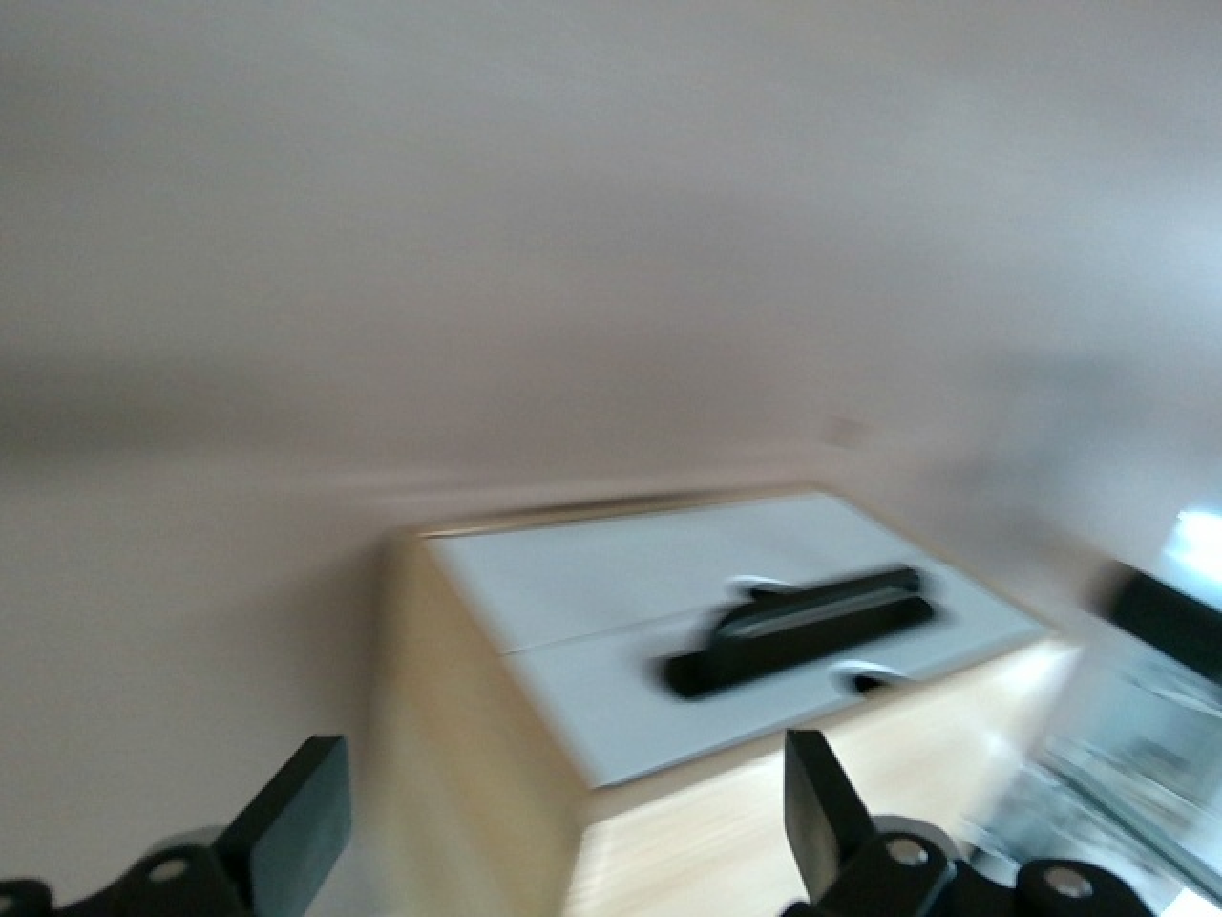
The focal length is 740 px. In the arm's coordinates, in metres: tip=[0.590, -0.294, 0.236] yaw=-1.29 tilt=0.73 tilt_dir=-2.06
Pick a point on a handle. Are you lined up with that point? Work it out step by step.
Handle: pixel (800, 631)
Going straight down, the gripper lands at: (305, 367)
Gap right in the picture ≈ 0.163 m
Gap up in the picture ≈ -0.119 m
Picture right, in the arm's axes = (cos(yaw), sin(yaw)) = (cos(-1.29), sin(-1.29)) = (0.277, -0.961)
Picture up, in the arm's axes = (-sin(yaw), cos(yaw)) = (0.961, 0.277)
Move = gap right · picture right + gap up · picture up = 0.163 · (0.277, -0.961) + (-0.119) · (0.961, 0.277) = (-0.069, -0.190) m
Target = tip + move = (0.590, -0.294) + (-0.069, -0.190) = (0.521, -0.484) m
Distance to move = √((-0.069)² + (-0.190)²) = 0.202 m
Lined up (within 0.02 m)? 0.202 ≥ 0.02, so no
